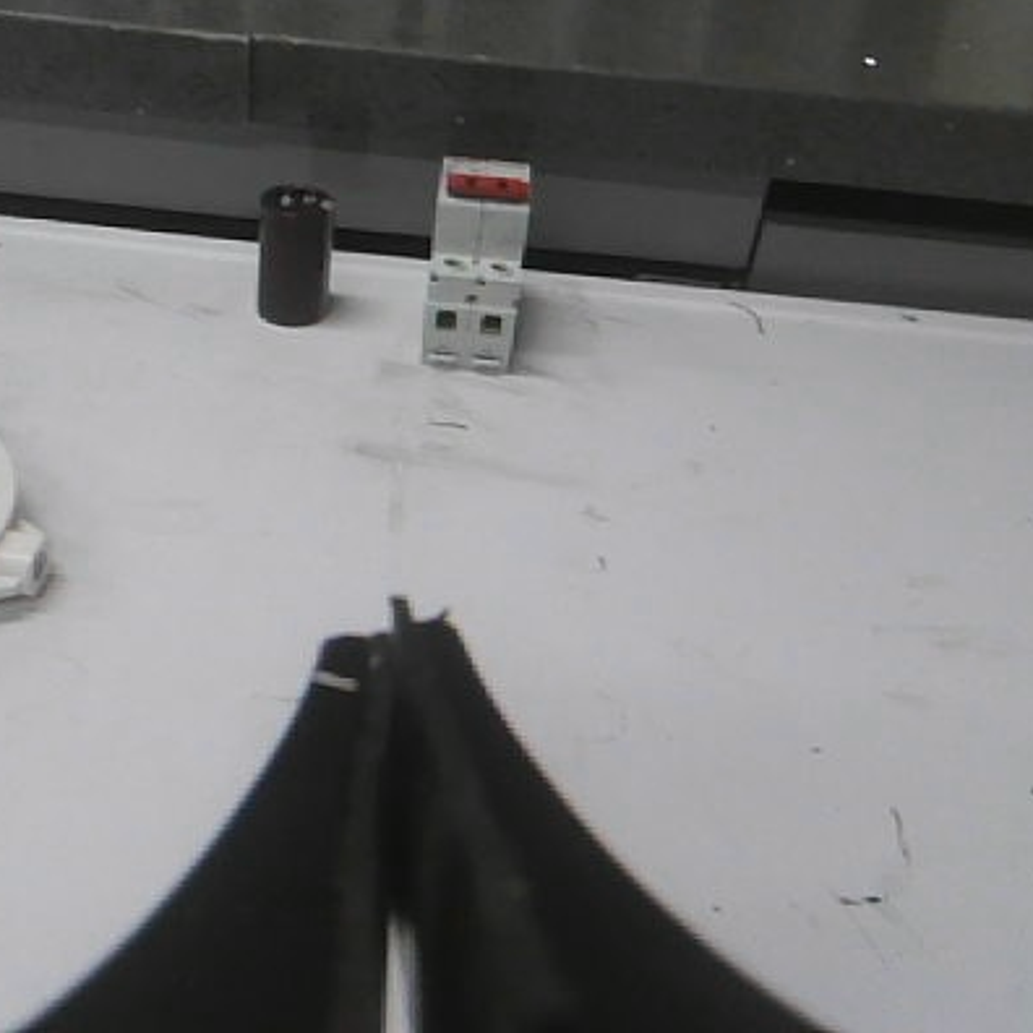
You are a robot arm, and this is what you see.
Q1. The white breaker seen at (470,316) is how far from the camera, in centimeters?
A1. 48.8 centimeters

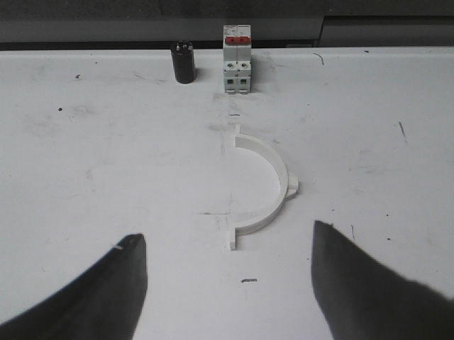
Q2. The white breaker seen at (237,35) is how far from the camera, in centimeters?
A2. 43.9 centimeters

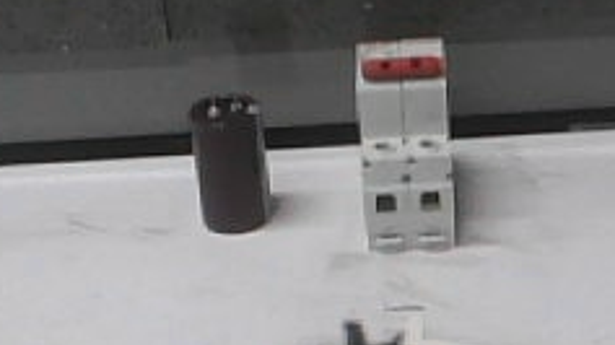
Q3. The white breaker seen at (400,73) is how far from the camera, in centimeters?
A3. 49.3 centimeters

